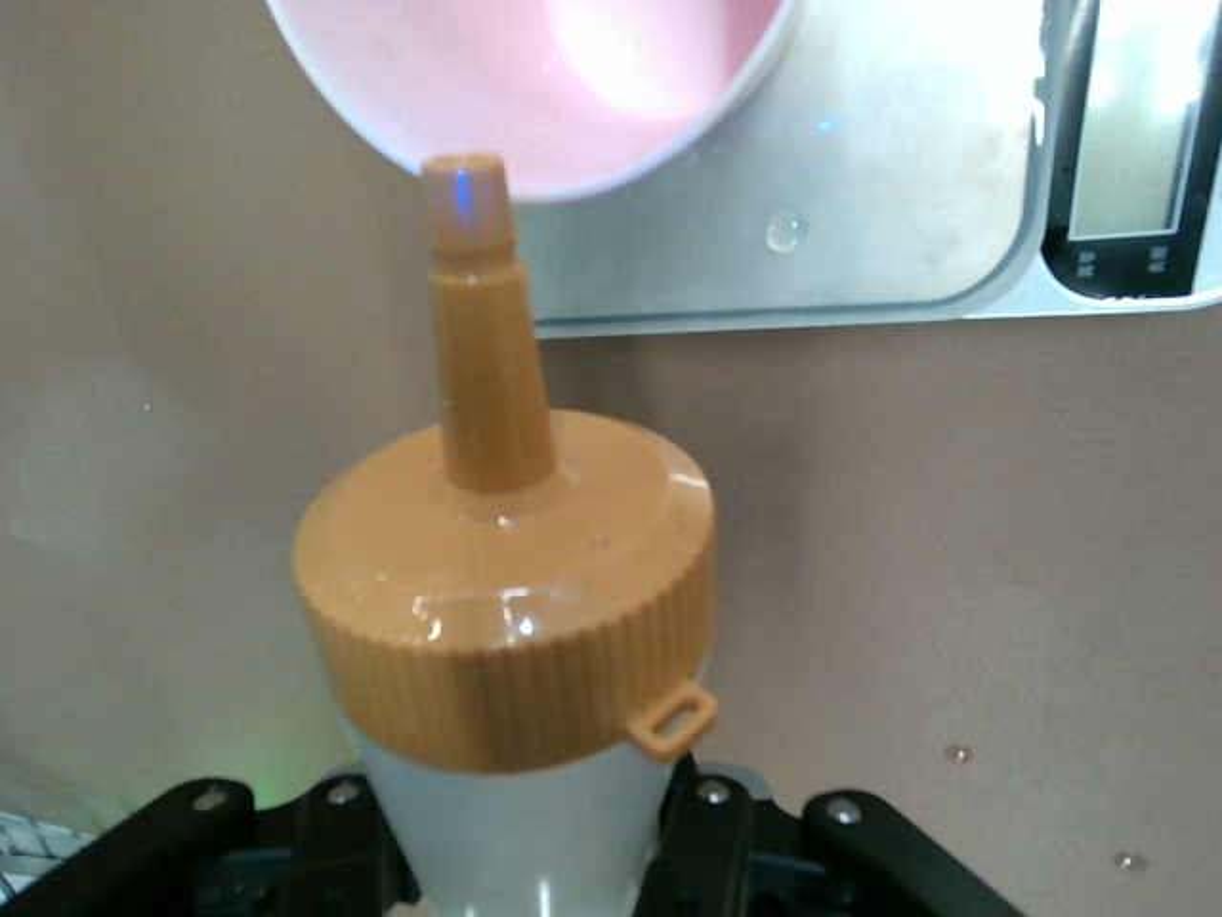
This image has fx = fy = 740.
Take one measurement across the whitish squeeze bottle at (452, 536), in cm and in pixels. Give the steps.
Physical size ≈ 4.7 cm
Endpoints: (296, 538), (714, 534)
Size in pixels = √((714 − 296)² + (538 − 534)²) = 418 px
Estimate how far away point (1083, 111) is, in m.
0.16
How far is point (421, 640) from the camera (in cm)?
6.8
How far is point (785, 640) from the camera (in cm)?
26.2
